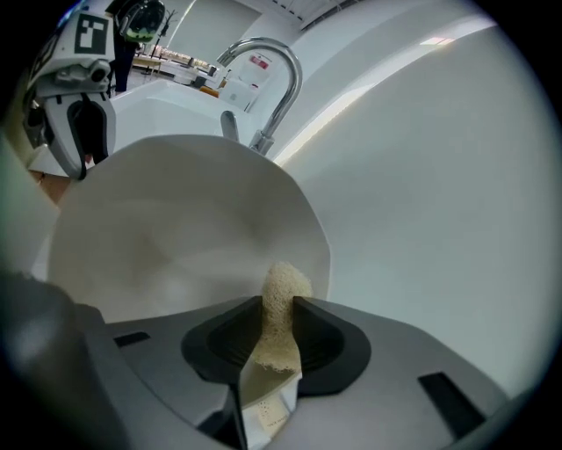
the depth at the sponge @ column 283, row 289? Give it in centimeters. 11.7 centimeters
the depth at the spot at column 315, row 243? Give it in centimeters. 16.9 centimeters
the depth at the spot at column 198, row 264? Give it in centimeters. 16.7 centimeters
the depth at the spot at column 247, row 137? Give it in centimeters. 43.1 centimeters
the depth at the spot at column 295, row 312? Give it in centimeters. 10.1 centimeters
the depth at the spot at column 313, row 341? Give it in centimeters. 7.5 centimeters
